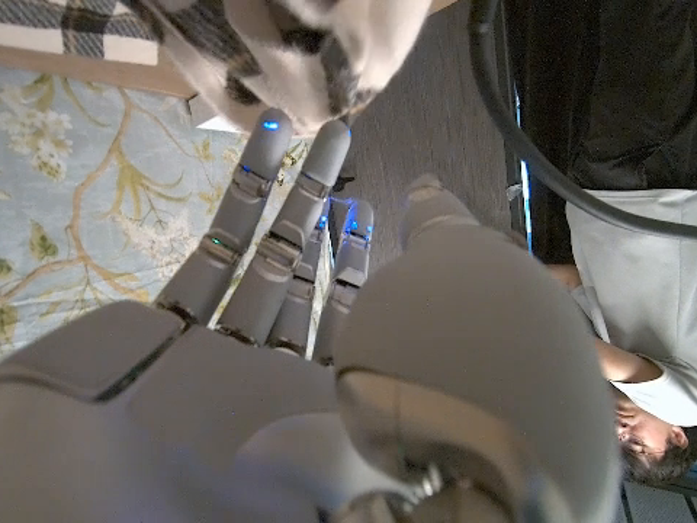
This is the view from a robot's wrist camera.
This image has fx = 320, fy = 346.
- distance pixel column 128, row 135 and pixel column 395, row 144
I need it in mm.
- 1454 millimeters.
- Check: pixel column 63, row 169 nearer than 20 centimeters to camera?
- Nope.
